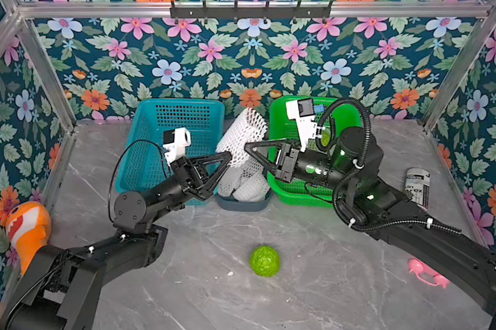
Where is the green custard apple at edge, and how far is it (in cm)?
(265, 261), 87.0 cm
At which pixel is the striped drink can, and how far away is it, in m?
(418, 179), 1.041 m
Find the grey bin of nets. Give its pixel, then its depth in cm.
(228, 204), 102.3 cm
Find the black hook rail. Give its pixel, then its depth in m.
(321, 11), 0.936 m
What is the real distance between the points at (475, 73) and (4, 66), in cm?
124.9
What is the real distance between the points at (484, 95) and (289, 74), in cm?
52.4
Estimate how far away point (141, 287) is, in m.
0.893
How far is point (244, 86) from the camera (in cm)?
116.0
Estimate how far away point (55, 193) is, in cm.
107.6
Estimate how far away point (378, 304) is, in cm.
86.0
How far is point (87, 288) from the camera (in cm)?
46.4
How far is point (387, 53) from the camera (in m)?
1.075
